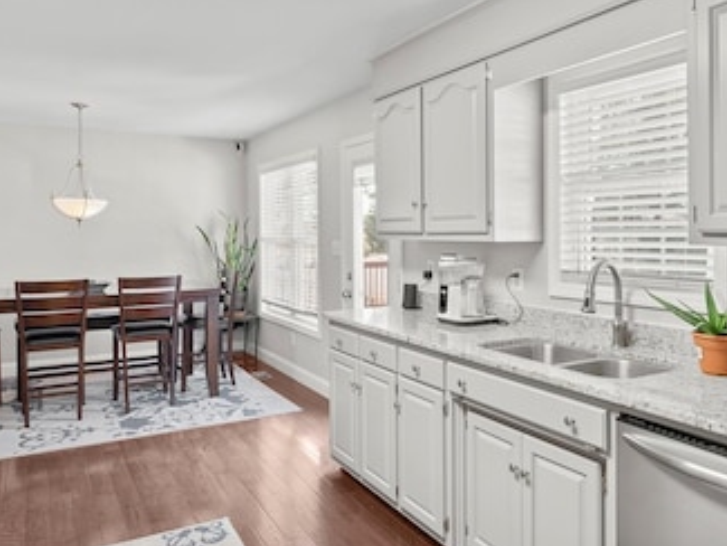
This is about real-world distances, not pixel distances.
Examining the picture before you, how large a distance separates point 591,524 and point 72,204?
4797 mm

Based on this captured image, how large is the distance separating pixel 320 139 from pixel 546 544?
3972 millimetres

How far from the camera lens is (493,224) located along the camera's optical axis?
2.89 meters

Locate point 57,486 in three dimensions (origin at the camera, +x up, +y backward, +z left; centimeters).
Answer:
(-111, -370, 158)

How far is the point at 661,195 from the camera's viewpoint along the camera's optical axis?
2.46 metres

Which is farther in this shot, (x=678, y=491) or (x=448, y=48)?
(x=448, y=48)

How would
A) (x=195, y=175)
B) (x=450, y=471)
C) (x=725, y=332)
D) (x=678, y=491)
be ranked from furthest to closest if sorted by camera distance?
(x=195, y=175) → (x=450, y=471) → (x=725, y=332) → (x=678, y=491)

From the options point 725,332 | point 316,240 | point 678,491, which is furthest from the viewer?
point 316,240

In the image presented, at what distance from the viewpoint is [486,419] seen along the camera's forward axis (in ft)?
7.96

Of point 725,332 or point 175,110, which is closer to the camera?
point 725,332

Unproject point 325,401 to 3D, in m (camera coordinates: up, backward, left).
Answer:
(-0.98, -5.23, 0.27)

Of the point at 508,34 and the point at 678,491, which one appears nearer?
the point at 678,491

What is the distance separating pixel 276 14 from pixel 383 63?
2.57 ft

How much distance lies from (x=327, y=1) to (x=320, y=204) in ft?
8.31

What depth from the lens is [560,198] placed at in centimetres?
290

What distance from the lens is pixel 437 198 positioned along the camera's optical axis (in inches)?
128

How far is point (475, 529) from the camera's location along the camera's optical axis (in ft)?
8.26

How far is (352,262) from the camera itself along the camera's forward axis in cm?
505

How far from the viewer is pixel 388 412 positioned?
10.2ft

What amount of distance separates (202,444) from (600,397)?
9.97ft

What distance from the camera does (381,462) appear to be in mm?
3186

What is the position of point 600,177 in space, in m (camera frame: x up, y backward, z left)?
(0.40, -2.69, -1.01)

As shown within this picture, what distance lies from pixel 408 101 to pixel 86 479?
2.67 metres
